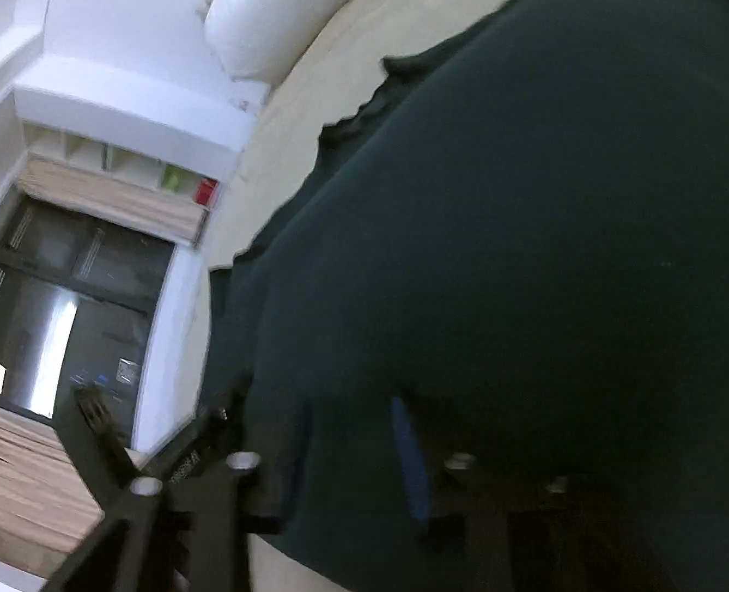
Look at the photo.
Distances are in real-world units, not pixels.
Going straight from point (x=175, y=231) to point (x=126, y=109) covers 91 centimetres.
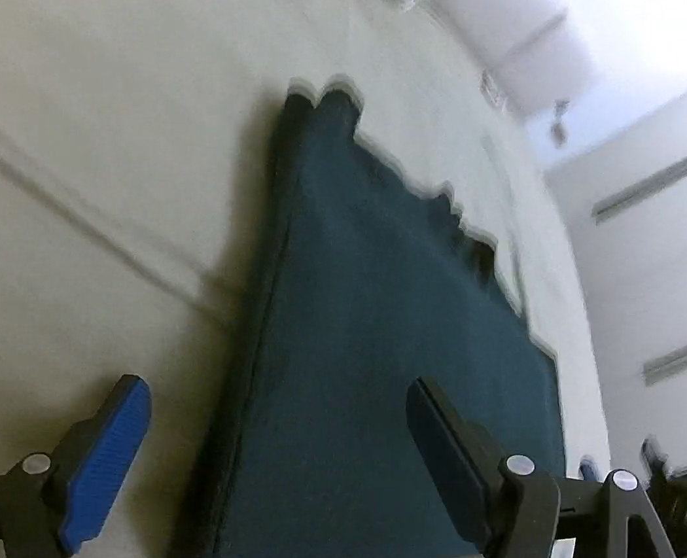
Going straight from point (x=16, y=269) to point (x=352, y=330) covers 14 centimetres.
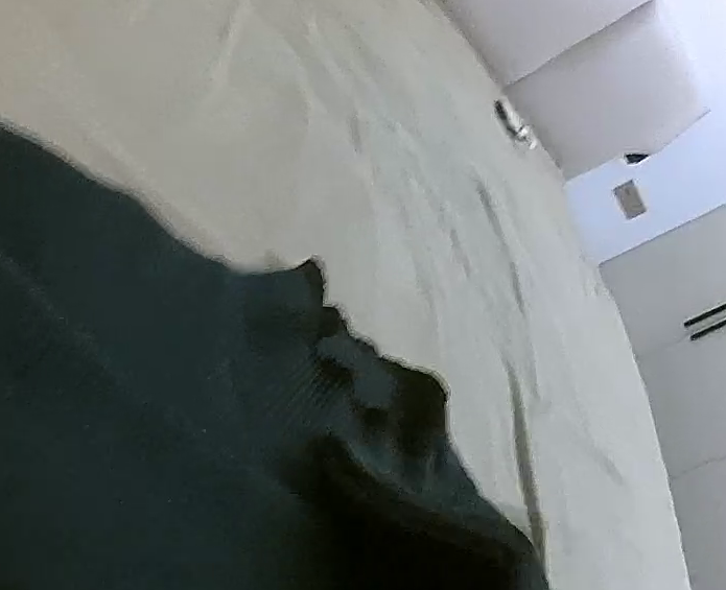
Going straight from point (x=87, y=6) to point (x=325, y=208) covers 17 centimetres.
